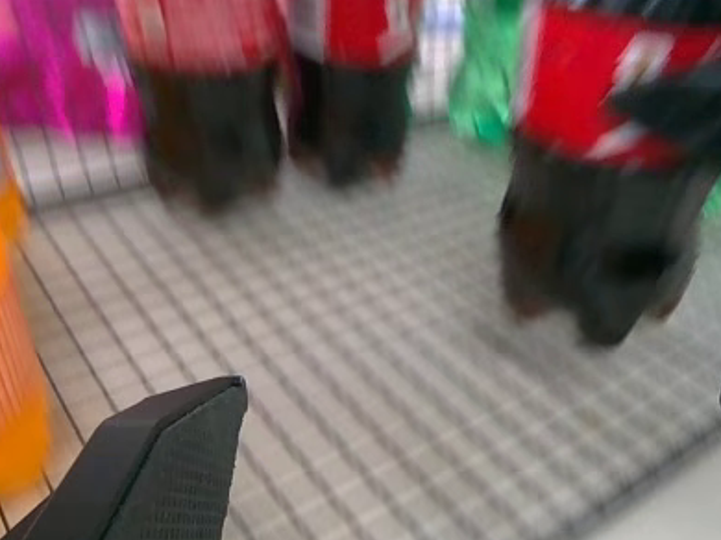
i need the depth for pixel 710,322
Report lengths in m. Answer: 0.295m
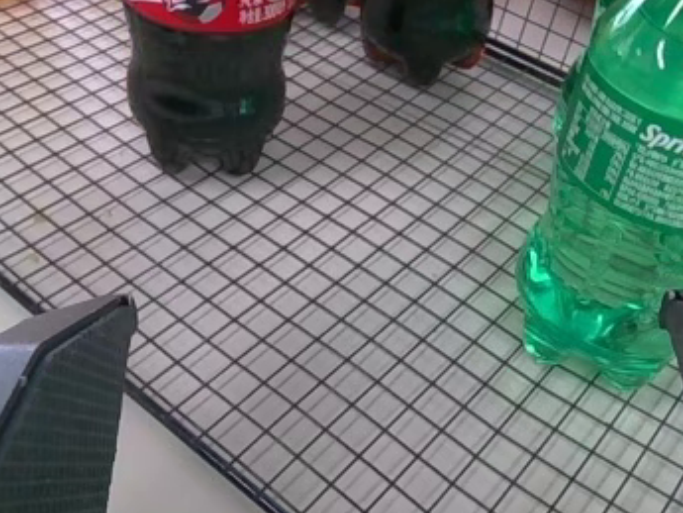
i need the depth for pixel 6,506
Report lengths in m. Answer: 0.064m
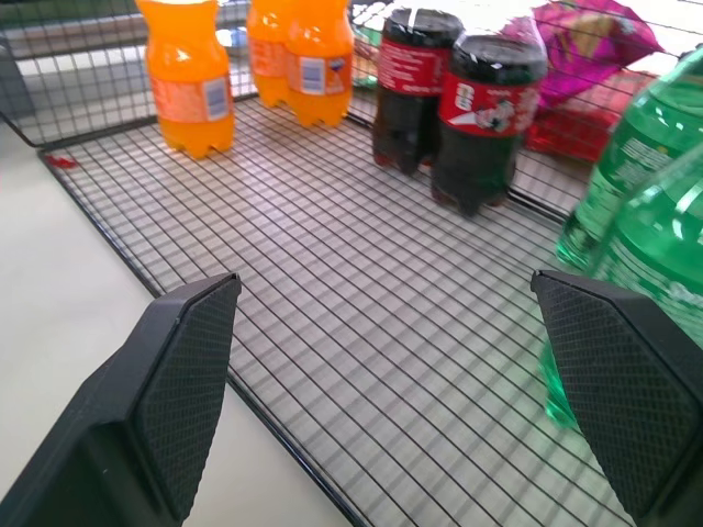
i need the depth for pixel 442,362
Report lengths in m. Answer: 0.240m
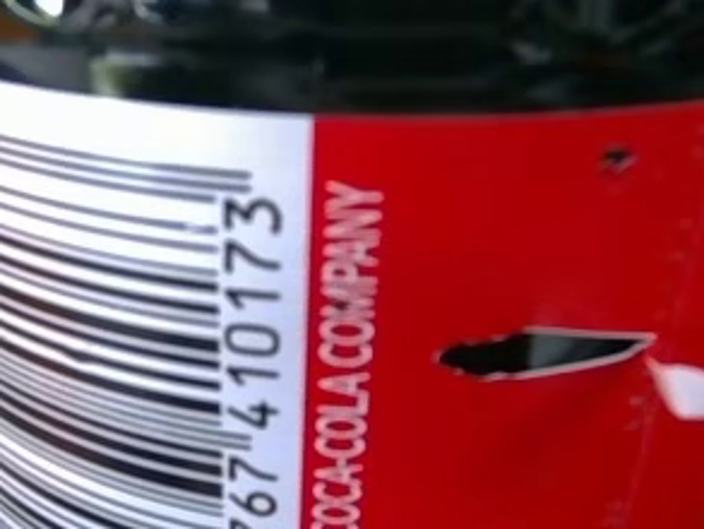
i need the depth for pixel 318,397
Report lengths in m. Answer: 0.052m
